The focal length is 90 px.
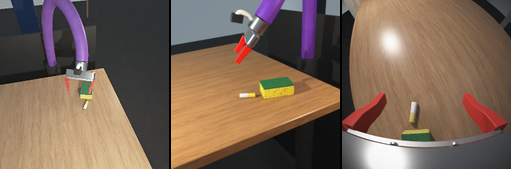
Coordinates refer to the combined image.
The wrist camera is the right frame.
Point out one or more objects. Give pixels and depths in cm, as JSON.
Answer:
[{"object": "battery", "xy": [413, 112], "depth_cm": 20.6}]

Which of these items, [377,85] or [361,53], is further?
[361,53]

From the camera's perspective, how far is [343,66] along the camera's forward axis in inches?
43.77

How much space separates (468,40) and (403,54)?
24.4 cm

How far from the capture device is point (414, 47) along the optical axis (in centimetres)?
26.6

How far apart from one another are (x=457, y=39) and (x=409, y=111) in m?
0.286

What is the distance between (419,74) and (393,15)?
33.2cm

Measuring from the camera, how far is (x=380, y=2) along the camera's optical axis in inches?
14.40

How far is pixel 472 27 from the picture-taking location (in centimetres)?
31.1

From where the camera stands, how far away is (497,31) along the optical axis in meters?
0.328

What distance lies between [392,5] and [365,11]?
7.55 inches

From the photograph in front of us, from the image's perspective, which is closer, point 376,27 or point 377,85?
point 377,85

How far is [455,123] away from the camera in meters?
0.216

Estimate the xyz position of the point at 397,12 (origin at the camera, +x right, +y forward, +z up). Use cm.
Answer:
(-14.1, 32.0, 35.1)

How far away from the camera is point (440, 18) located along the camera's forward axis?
1.024 feet

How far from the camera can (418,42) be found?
0.272 metres

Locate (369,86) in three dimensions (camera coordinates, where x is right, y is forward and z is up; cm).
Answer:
(-17.0, 23.0, -0.7)

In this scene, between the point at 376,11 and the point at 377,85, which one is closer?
the point at 377,85
